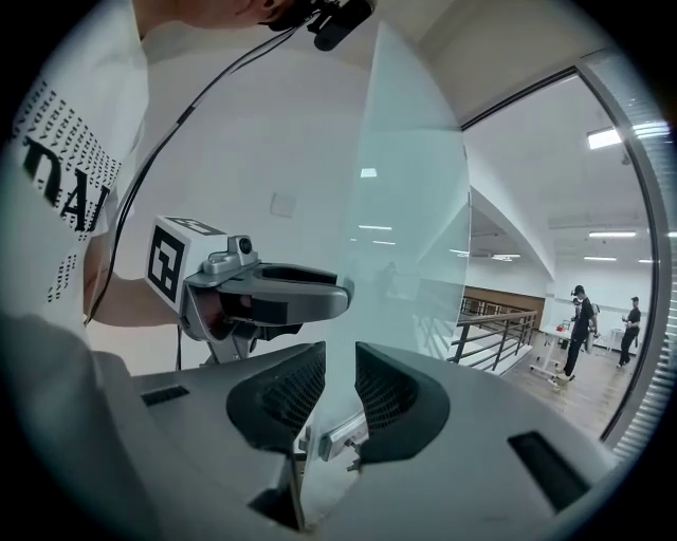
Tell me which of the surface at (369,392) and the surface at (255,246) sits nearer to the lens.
The nearer one is the surface at (369,392).

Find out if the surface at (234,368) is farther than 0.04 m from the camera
yes

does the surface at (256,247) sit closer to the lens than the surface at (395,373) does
no

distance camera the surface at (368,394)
Maybe 0.086 m.

